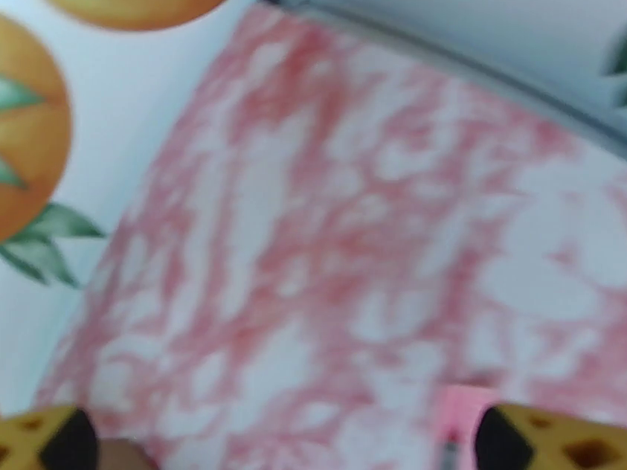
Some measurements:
If the camera pans steadily, which direction, left or right, keeps the pink utility knife at (x=462, y=405) in view the longest? Format: JSON

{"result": "right"}

Seen from the wrist camera, if a straight sideways move brings the gripper against the pink utility knife at (x=462, y=405), which side of the pink utility knife at (x=462, y=405), left or right, gets touched? Format: JSON

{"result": "left"}

